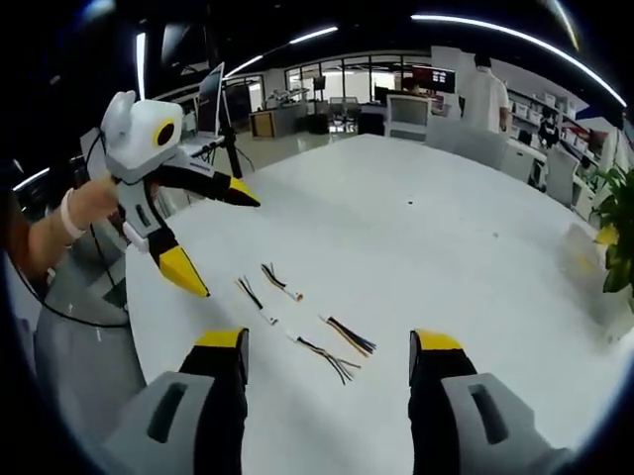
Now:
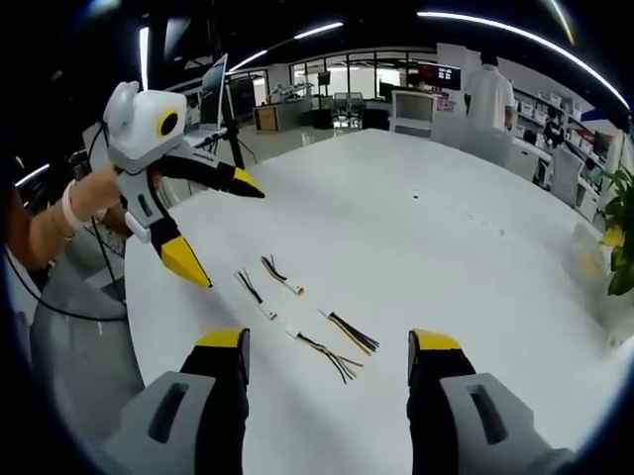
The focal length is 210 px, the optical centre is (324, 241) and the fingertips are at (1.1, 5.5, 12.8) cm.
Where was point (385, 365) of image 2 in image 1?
[383, 366]
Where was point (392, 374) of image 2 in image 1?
[391, 375]
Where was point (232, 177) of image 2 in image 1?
[228, 187]
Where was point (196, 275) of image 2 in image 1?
[194, 284]
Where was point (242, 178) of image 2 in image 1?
[237, 188]
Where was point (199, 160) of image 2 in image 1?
[195, 170]
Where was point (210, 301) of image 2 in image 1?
[209, 309]
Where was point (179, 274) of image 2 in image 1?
[177, 284]
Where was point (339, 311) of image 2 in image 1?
[337, 315]
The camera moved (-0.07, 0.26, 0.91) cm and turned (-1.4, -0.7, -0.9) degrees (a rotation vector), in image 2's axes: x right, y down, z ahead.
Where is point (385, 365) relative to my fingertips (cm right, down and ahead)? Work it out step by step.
In image 1: (383, 366)
Lens distortion: too large to triangulate
Estimated depth ~ 18.2 cm
Right of the camera ~ 6.3 cm
Down from the camera ~ 12.8 cm
From the fingertips = (right, down, depth) - fingertips = (6.3, 12.8, 18.2) - (1.1, 5.5, 12.8) = (5.2, 7.3, 5.4) cm
Would the fingertips close on that exact spot? no
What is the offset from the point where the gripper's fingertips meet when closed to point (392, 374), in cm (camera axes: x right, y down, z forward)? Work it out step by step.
In image 1: (391, 375)
Lens distortion: too large to triangulate
Estimated depth ~ 17.4 cm
Right of the camera ~ 6.9 cm
Down from the camera ~ 13.6 cm
From the fingertips = (right, down, depth) - fingertips = (6.9, 13.6, 17.4) - (1.1, 5.5, 12.8) = (5.8, 8.1, 4.6) cm
Would the fingertips close on that exact spot? no
